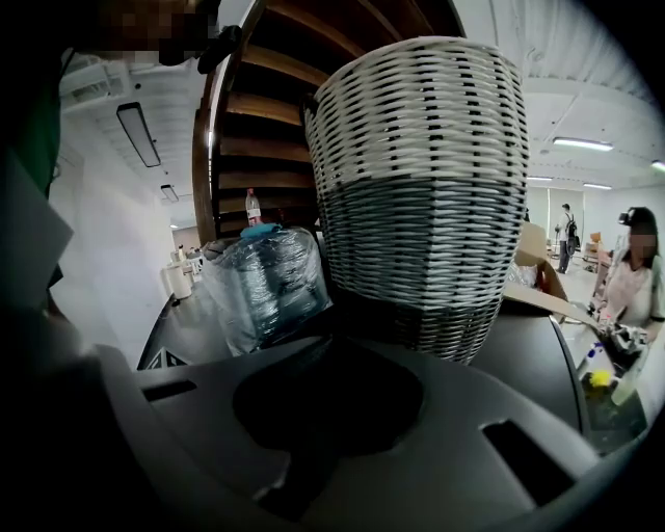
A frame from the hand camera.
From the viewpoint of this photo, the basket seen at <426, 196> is 12.9cm away.
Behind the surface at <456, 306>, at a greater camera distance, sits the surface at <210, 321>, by 172.6cm.
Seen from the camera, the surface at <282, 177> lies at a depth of 127.7cm.
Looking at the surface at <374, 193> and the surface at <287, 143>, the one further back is the surface at <287, 143>.
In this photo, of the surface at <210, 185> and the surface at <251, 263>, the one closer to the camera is the surface at <251, 263>.
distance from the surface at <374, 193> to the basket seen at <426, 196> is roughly 5.3cm
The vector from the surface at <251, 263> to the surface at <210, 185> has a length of 112.6cm.
